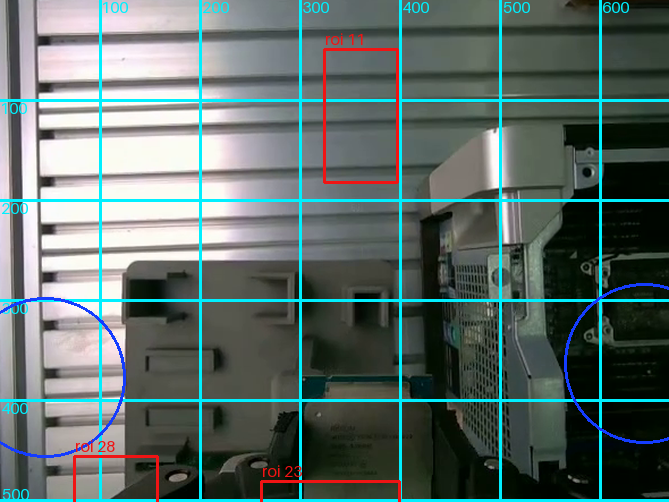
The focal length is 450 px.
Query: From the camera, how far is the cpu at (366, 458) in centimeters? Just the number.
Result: 14.7
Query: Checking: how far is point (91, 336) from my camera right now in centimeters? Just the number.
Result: 37.1
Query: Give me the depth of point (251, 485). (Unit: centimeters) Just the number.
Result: 10.0
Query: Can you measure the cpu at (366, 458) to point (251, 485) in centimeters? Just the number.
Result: 5.8
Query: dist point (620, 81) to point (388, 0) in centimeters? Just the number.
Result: 21.4
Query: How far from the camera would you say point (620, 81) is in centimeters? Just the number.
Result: 38.5
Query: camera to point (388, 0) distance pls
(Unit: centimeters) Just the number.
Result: 38.4
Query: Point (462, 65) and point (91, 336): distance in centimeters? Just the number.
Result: 38.7
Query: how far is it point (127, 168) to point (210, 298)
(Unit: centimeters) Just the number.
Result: 13.0
